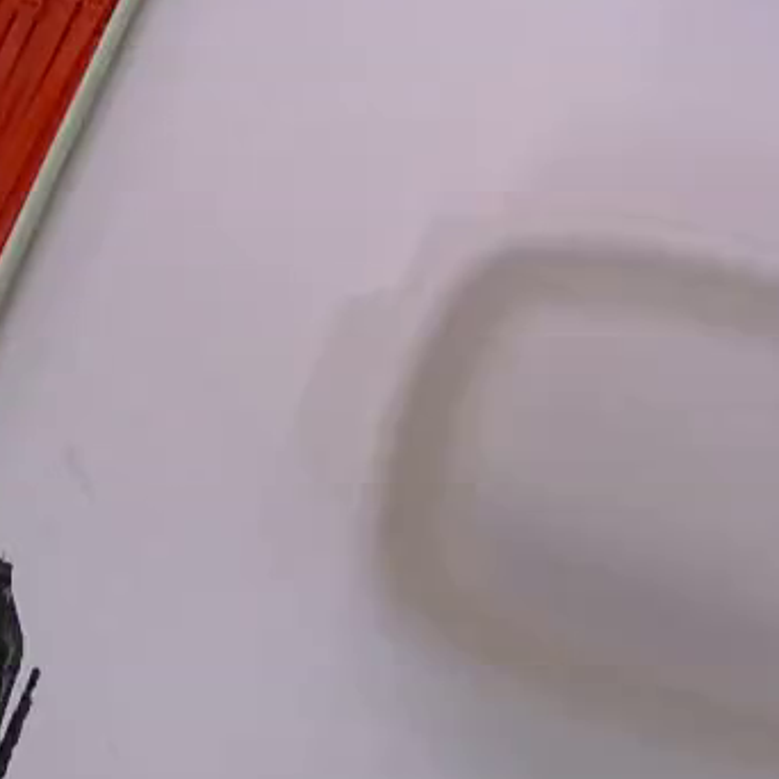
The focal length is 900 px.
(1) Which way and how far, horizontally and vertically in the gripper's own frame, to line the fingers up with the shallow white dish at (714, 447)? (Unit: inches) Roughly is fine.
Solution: Right: 3in / down: 4in
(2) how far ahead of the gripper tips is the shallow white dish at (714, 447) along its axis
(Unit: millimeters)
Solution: Around 164mm
